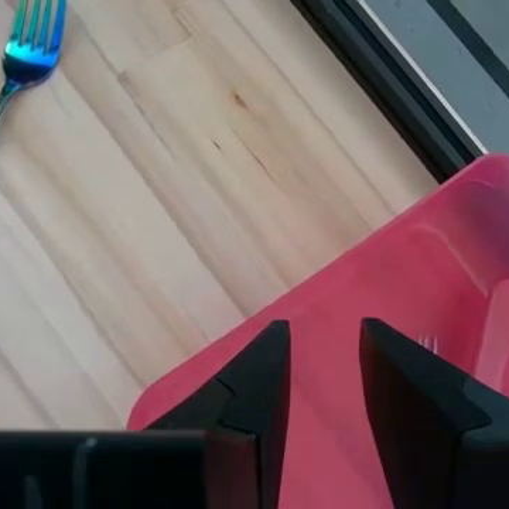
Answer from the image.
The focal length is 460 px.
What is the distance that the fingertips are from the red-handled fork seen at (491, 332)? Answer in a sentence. The red-handled fork seen at (491, 332) sits 14.9 cm from the gripper's fingertips.
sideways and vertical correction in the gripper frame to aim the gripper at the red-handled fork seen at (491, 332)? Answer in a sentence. To center the red-handled fork seen at (491, 332) on the tool axis, the gripper moves 9.1 cm to the right and 5.9 cm down.
